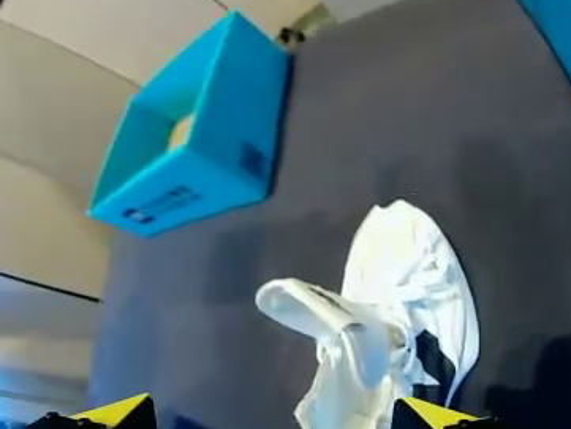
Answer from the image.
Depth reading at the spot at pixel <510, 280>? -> 226 mm
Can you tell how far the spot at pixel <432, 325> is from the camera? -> 206 mm
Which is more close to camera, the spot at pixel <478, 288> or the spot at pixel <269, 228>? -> the spot at pixel <478, 288>
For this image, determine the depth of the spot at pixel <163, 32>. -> 1795 mm
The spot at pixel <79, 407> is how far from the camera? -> 1525 mm
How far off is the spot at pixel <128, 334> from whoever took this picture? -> 593 mm
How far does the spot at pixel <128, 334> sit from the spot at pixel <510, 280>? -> 654 mm
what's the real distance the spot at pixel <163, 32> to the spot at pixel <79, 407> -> 2416 mm
